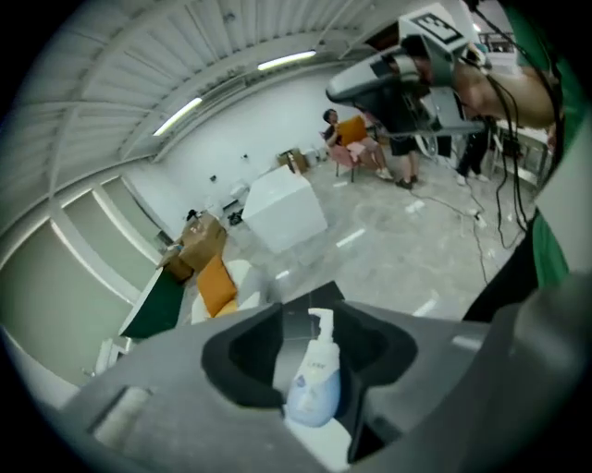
lens-to-surface at (227, 169) distance: 3.4 m
depth reading for the surface at (325, 225): 1.5 m
the surface at (300, 108) camera distance: 3.0 m
distance from camera to the surface at (282, 149): 3.5 m
shallower of the surface at (363, 225) and the surface at (188, 130): the surface at (363, 225)
the surface at (232, 269) distance from lens: 1.2 m
